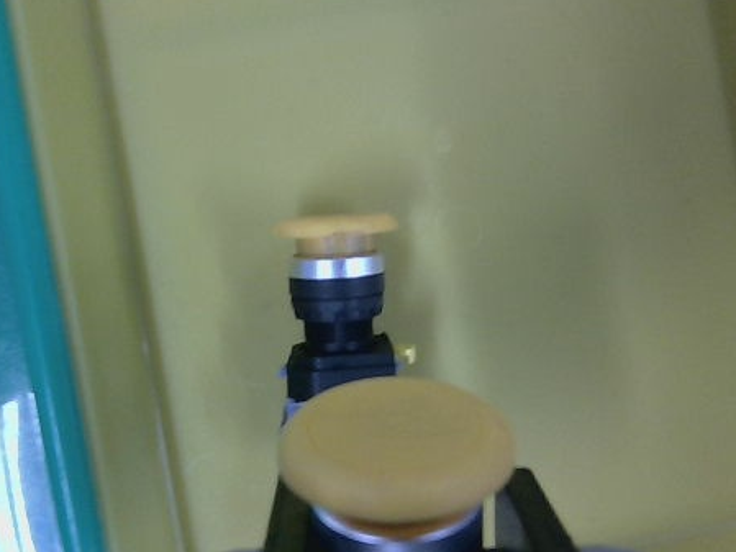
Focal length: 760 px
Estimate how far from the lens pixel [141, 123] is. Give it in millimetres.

243 mm.

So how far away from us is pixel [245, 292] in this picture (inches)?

10 in.

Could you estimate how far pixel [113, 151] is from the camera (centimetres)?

24 cm.

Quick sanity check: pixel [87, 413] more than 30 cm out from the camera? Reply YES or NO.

NO.

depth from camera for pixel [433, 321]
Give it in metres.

0.25 m.

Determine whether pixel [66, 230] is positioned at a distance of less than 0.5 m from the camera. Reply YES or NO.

YES.

